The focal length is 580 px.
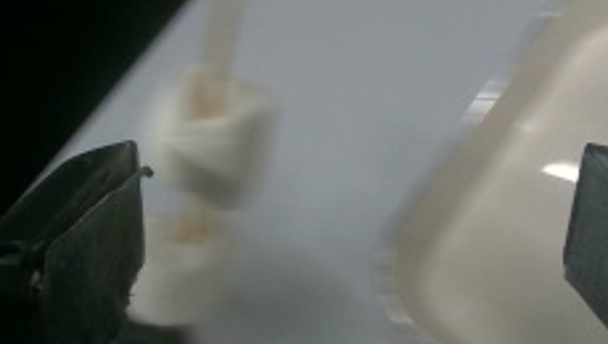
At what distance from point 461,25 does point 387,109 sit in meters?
0.05

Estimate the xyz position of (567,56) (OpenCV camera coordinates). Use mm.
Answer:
(100, -44, 217)

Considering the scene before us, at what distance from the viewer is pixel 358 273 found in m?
0.23

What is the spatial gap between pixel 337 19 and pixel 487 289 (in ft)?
0.63

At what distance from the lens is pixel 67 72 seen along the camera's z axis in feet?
2.72

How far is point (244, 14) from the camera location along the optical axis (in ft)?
1.33

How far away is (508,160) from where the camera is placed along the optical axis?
0.692 feet

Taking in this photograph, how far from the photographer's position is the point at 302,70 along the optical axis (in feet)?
1.06

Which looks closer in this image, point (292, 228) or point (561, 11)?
point (561, 11)

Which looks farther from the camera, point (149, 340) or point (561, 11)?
point (149, 340)

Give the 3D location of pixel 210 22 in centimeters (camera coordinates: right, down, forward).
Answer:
(-7.2, -11.4, 43.4)

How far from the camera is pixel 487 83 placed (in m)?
0.24

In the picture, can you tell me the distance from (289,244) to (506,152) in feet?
0.33

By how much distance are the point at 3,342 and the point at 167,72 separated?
385mm

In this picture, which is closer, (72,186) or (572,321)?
(72,186)

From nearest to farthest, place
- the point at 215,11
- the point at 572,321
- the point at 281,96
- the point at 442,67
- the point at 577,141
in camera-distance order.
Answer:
the point at 572,321 → the point at 577,141 → the point at 442,67 → the point at 281,96 → the point at 215,11

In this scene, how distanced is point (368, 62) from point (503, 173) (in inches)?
4.24

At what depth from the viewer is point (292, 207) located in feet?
0.89

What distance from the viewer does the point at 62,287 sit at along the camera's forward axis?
0.224 ft

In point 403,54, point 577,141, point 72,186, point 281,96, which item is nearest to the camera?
point 72,186

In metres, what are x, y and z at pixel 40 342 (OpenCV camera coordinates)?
(-0.029, 0.019, 0.065)

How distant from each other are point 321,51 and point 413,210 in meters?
0.15

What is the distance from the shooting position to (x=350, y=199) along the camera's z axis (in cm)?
25.0
